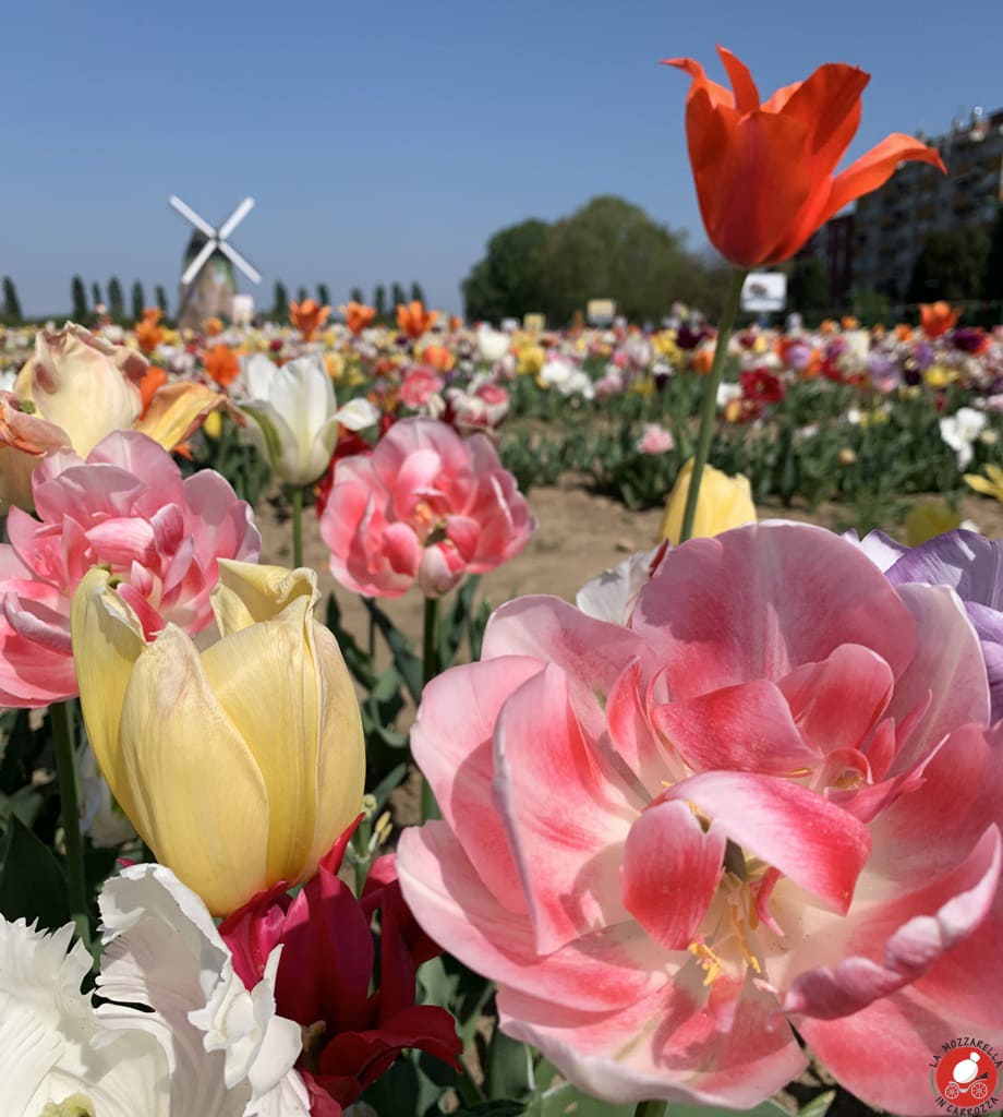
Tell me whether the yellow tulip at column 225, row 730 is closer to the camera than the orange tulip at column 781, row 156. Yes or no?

yes

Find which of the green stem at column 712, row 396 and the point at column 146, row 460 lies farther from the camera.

the green stem at column 712, row 396

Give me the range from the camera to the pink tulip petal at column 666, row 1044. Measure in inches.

about 9.0 inches

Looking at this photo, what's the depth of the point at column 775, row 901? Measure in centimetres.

about 24.2 centimetres

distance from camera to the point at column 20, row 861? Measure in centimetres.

about 34.9 centimetres

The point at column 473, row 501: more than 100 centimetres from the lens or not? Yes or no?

no

